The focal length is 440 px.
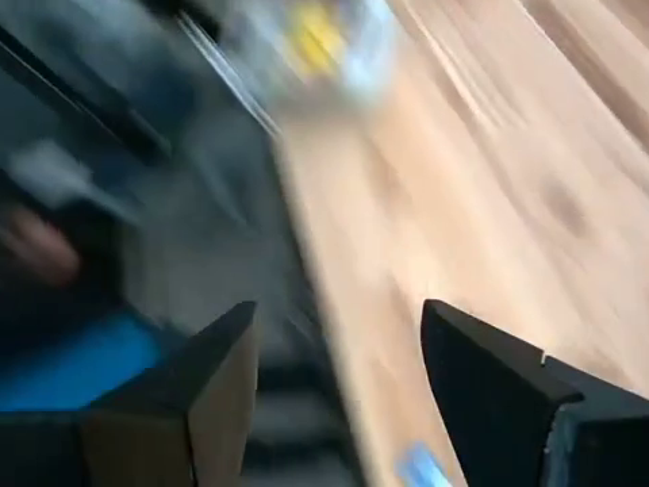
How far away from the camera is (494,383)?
0.07m

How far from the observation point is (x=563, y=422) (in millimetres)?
58

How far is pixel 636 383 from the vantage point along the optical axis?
12.37 inches

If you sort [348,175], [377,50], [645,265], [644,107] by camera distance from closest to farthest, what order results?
[645,265]
[644,107]
[377,50]
[348,175]

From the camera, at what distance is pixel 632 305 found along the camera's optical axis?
328 millimetres

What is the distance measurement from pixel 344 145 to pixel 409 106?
97 millimetres

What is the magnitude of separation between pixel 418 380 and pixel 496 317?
0.09 m

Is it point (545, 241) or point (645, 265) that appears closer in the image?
point (645, 265)

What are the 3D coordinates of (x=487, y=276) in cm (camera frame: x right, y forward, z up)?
(14.7, 40.4, -3.0)

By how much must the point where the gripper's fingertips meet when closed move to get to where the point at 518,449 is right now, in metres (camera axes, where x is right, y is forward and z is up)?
(0.024, -0.041, -0.013)

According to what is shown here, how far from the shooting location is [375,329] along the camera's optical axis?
46.5 centimetres

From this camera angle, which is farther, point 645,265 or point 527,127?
point 527,127

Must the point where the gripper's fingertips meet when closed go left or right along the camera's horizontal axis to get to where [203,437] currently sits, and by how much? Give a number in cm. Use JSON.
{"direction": "left", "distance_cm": 2.4}

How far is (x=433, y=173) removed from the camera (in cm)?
47.3

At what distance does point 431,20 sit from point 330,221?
0.27 metres

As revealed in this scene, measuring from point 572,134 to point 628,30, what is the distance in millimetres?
98

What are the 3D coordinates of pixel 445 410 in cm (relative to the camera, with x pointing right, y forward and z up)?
(2.5, 9.2, -3.5)

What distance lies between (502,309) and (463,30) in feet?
1.04

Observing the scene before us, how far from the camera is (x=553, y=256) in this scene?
14.66 inches

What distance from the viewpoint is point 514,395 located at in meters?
0.07

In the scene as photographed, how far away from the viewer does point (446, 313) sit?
0.10m

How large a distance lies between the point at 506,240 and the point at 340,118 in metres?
0.25

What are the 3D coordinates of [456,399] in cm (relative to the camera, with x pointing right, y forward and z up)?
(2.6, 8.8, -3.1)

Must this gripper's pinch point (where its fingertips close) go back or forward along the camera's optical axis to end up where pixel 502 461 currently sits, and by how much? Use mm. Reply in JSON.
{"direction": "back", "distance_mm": 37}

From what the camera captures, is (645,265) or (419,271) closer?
(645,265)

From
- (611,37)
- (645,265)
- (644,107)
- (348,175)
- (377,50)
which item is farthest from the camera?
(348,175)

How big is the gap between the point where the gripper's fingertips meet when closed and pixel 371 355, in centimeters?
36.6
